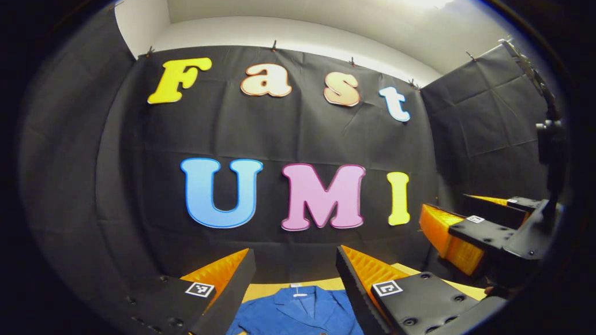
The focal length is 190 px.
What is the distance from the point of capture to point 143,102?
609 mm

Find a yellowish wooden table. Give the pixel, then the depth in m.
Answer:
[270, 291], 0.625 m

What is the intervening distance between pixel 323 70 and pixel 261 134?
0.619 m

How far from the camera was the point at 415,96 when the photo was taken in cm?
115.5

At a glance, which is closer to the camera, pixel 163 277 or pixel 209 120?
pixel 163 277

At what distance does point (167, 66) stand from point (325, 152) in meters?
1.002

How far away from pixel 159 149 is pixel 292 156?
1.907 ft

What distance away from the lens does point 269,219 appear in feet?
2.335

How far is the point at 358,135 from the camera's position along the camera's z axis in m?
0.884

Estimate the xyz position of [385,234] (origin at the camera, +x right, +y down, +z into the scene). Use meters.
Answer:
(0.453, 0.389, 0.821)

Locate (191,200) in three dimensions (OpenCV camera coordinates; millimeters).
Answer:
(-413, 146, 623)

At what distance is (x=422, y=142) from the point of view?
3.341ft

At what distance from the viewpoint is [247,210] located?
0.680m

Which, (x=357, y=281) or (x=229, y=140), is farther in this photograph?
(x=229, y=140)

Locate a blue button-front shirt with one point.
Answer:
[299,323]

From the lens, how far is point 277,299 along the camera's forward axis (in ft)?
1.756

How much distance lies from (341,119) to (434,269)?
123.1 cm

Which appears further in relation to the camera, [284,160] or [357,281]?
[284,160]

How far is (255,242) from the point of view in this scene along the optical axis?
682 millimetres
